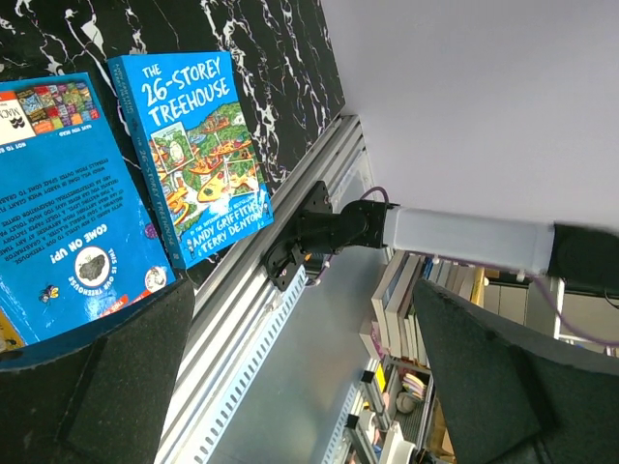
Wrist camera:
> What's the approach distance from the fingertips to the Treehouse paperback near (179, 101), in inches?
9.6 inches
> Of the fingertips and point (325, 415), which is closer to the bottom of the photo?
Point (325, 415)
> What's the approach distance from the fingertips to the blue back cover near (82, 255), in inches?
3.1 inches
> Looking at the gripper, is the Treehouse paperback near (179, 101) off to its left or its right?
Left
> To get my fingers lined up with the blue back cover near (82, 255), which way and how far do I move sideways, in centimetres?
Left by 16.2 centimetres
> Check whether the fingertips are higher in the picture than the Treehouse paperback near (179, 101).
No
